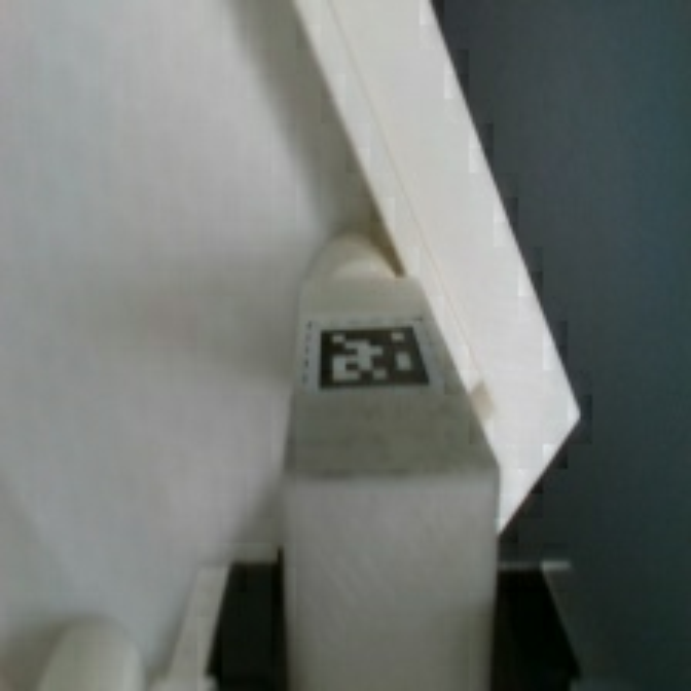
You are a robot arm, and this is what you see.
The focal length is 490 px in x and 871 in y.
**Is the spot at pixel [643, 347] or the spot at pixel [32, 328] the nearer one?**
The spot at pixel [32, 328].

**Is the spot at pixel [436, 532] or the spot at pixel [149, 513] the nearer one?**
The spot at pixel [436, 532].

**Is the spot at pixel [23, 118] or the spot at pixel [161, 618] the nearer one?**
The spot at pixel [23, 118].

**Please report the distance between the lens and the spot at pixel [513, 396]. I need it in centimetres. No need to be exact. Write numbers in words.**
Fifteen centimetres.

